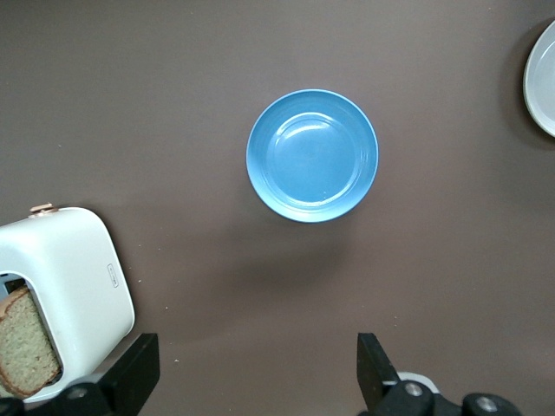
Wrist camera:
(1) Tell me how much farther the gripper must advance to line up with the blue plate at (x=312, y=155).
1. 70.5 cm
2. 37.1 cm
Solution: 2. 37.1 cm
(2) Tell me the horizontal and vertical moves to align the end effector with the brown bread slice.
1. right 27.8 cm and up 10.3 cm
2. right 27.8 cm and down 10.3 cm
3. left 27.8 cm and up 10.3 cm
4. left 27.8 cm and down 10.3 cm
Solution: 4. left 27.8 cm and down 10.3 cm
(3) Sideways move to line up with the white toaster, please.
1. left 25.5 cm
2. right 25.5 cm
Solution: 1. left 25.5 cm
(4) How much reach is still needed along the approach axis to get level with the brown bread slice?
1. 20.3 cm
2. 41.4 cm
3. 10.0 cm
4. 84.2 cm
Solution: 1. 20.3 cm
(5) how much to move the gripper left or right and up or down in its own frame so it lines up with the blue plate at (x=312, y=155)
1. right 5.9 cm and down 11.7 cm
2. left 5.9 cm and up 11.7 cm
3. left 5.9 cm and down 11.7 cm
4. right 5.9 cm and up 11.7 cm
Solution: 4. right 5.9 cm and up 11.7 cm
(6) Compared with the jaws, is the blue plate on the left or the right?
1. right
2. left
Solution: 1. right
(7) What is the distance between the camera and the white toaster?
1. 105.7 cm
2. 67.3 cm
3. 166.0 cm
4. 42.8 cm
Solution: 4. 42.8 cm
